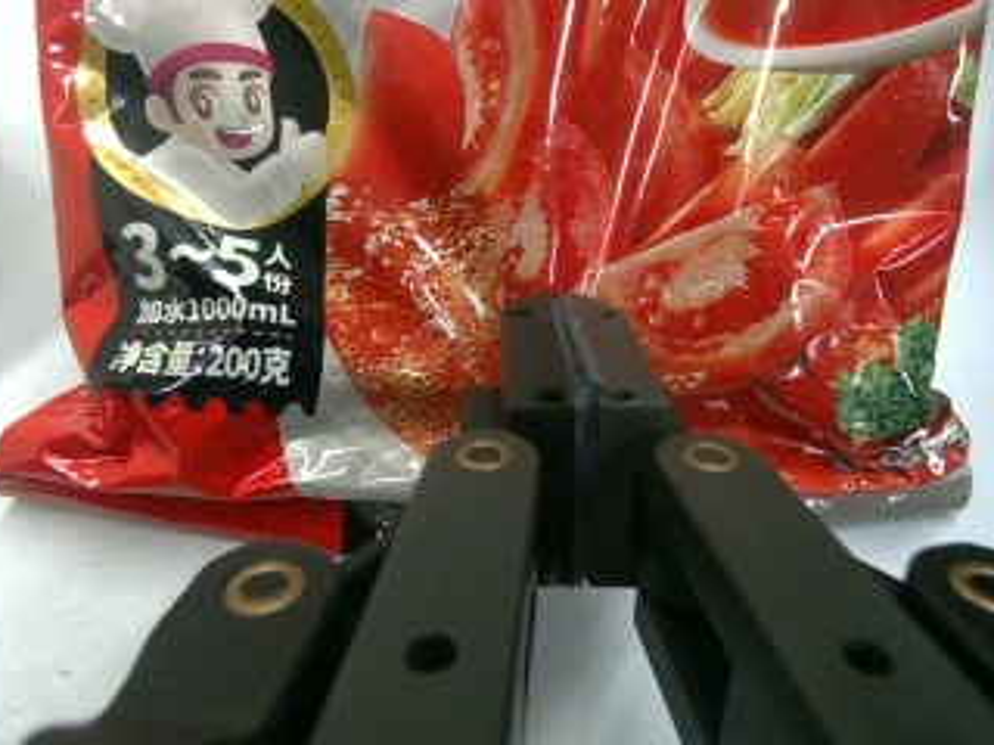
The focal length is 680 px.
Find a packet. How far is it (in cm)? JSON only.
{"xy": [346, 169], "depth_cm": 9.8}
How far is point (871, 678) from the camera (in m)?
0.045
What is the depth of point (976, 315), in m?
0.142
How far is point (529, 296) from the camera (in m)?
0.097
